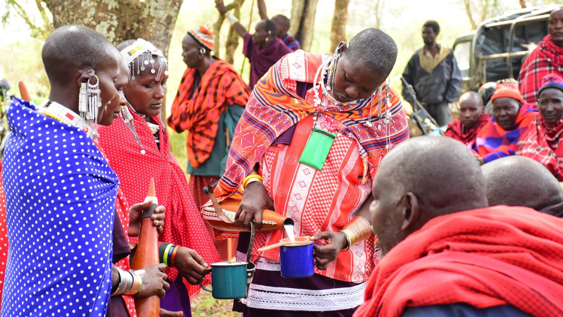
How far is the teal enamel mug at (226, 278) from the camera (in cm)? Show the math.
Opposite edges: (229, 261), (229, 299)
Actual size ≈ 17.1 cm
Size in the image = 299 − 261 = 38 px
Focal length ≈ 600 px
Distance = focal length × actual size / size in the image = 600 × 17.1 / 38 = 270.0 cm
